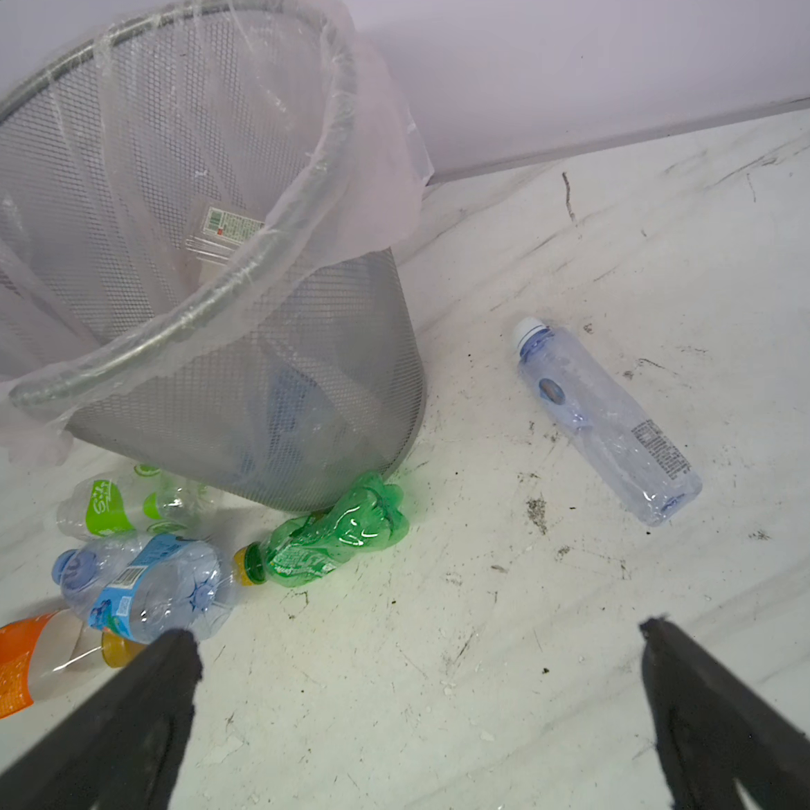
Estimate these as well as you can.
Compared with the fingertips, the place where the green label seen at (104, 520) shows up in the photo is higher.
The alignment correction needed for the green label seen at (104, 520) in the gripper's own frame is 27 cm to the left and 20 cm down.
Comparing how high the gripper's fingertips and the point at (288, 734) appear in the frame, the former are higher.
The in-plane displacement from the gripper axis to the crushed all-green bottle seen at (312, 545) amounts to 7 cm to the left and 17 cm down.
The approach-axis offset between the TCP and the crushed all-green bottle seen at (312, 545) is 20 cm.
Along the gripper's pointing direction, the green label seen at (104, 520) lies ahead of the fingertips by 26 cm.
